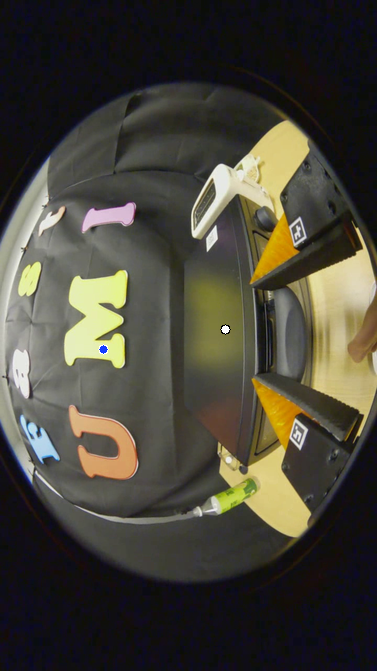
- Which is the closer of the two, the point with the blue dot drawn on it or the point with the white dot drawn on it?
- the point with the white dot drawn on it
